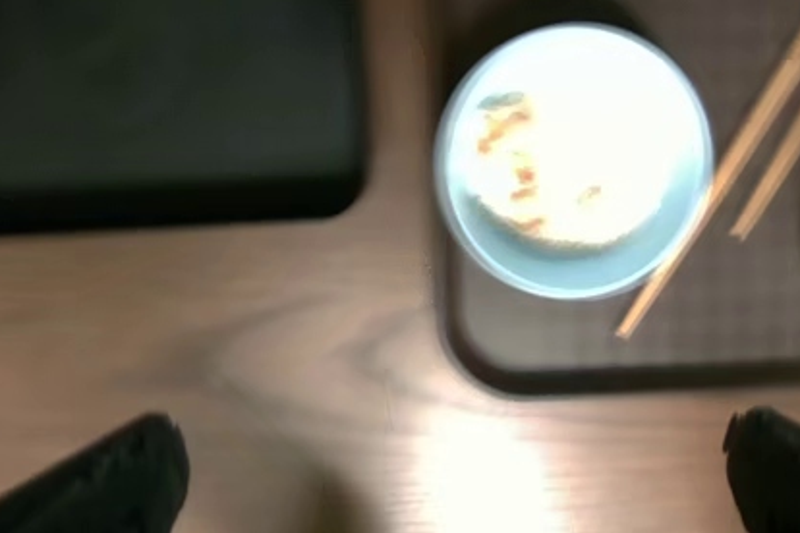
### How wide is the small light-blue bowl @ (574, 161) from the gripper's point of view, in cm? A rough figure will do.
12 cm

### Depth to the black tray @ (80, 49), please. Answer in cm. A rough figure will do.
31 cm

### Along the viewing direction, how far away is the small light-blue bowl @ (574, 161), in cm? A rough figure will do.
31 cm

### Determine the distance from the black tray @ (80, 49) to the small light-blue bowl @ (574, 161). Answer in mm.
249 mm

